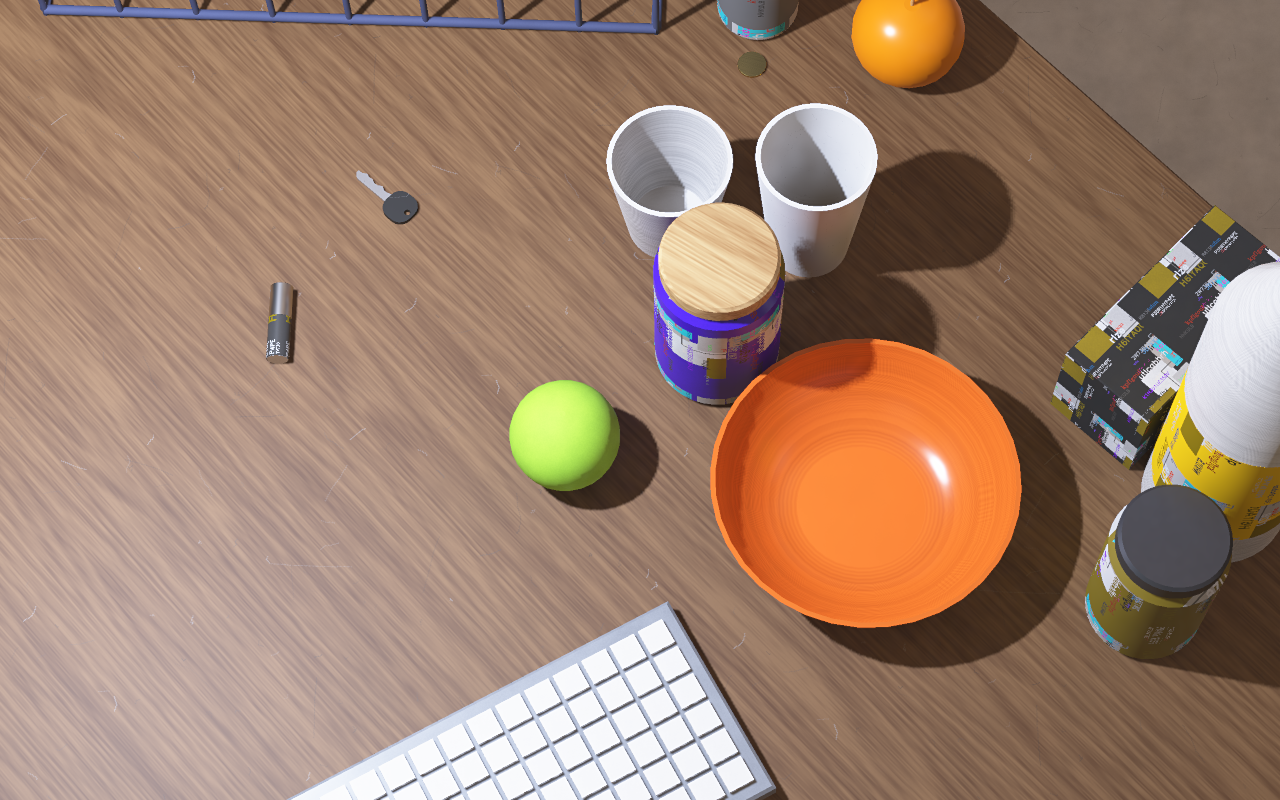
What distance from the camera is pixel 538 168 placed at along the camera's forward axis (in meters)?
1.75

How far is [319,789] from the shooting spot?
157.6cm

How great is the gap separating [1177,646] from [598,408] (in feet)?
1.21

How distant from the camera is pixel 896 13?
5.634ft

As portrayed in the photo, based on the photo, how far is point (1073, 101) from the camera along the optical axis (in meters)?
1.76

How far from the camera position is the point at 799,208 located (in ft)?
5.29

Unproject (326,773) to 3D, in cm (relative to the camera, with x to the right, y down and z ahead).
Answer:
(-18.3, 21.8, 159.4)

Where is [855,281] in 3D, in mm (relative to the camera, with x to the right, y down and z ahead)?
(136, -75, 1716)

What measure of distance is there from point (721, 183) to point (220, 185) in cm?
32.7

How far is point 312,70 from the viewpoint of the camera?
1782mm

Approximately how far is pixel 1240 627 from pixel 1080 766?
13.1 centimetres

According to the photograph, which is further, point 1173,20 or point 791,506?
point 1173,20

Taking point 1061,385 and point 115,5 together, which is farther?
point 115,5

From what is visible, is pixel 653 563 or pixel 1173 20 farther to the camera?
pixel 1173 20

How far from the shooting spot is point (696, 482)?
1.66 m

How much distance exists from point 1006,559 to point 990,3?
125.4 centimetres

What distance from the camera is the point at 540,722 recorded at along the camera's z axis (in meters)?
1.59
